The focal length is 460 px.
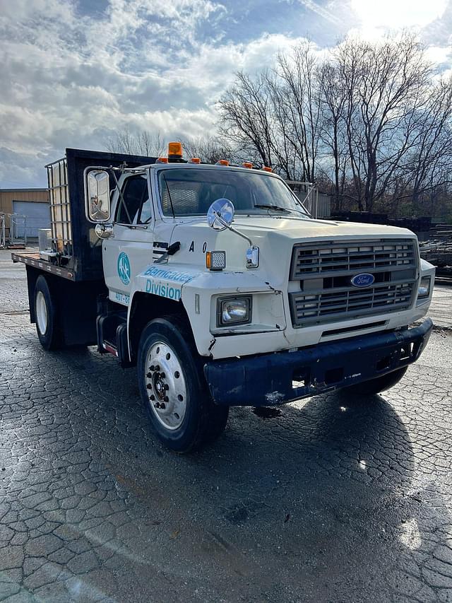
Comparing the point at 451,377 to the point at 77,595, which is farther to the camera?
the point at 451,377

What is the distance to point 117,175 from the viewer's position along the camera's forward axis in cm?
528

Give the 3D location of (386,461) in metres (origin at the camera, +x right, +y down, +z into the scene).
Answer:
(1.28, 1.27, 3.67)

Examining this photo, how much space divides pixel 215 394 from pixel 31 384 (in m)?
3.31

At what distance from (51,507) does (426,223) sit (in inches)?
858

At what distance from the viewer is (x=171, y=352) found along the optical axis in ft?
12.0

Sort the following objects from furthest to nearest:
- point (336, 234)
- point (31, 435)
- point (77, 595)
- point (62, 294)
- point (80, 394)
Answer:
point (62, 294), point (80, 394), point (31, 435), point (336, 234), point (77, 595)

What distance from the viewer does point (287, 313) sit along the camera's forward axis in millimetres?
3238

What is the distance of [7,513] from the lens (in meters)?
3.03

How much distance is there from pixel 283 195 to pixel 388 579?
3.83 m

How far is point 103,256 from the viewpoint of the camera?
552cm

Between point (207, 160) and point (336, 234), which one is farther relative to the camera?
point (207, 160)

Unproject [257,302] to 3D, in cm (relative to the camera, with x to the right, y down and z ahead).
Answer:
(22, 1, 328)

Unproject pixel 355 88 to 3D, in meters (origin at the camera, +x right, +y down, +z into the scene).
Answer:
(8.72, -14.35, 31.12)

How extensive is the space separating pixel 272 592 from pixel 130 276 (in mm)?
3162

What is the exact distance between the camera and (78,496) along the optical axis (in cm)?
323

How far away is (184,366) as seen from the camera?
11.4 feet

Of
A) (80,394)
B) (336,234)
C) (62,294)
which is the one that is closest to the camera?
(336,234)

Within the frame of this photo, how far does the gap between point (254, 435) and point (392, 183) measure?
31277mm

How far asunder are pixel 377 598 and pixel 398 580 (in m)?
0.19

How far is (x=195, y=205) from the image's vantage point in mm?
4477

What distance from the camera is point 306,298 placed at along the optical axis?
10.9 feet

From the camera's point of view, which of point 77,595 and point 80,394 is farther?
point 80,394
